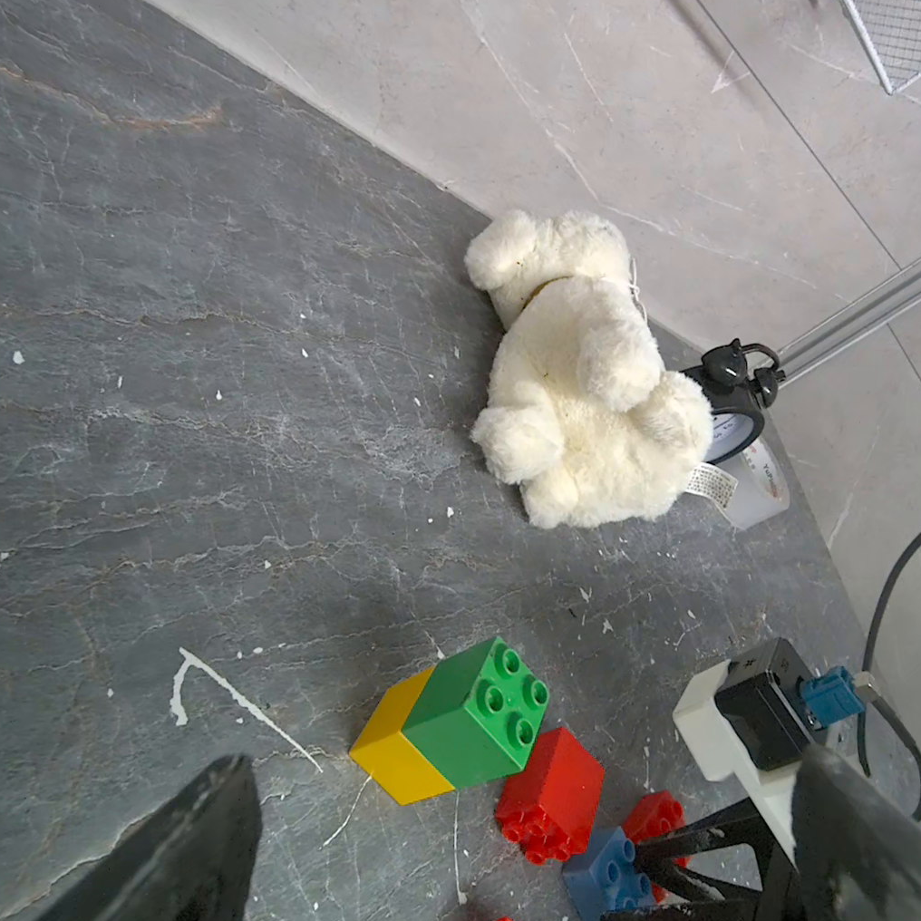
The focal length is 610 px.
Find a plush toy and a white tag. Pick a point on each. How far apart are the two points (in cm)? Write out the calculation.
Plush toy: at (584, 382), depth ≈ 33.7 cm
White tag: at (714, 486), depth ≈ 40.6 cm
Difference across the image ≈ 11.0 cm
Depth difference = 40.6 - 33.7 = 6.9 cm
Distance = √(difference across the image² + depth difference²) = √(11.0² + 6.9²) = 13.0 cm
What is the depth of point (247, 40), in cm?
43.4
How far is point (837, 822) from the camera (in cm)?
8.3
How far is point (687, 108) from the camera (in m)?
0.558
